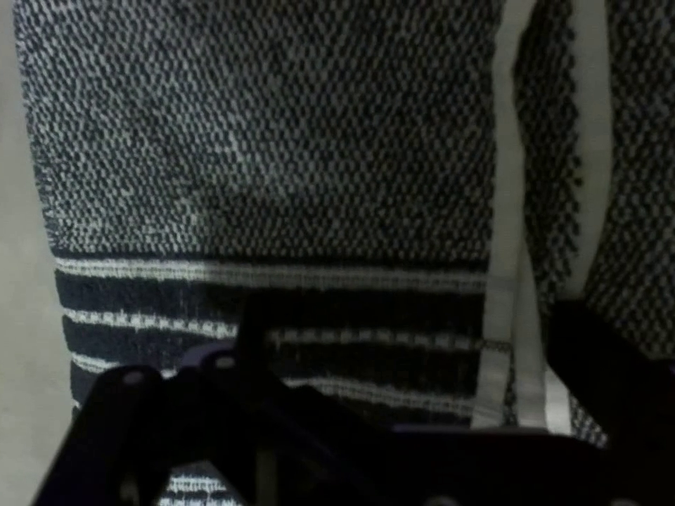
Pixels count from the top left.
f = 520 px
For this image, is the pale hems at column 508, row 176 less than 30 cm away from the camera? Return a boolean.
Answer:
True
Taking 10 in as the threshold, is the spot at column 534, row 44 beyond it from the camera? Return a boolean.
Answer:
False
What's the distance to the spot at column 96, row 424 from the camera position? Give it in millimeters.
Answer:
91 mm
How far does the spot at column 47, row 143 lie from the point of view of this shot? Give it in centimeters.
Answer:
17.2 cm
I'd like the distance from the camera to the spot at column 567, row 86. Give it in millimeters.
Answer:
141 mm
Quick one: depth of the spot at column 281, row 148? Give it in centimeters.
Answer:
15.5 cm
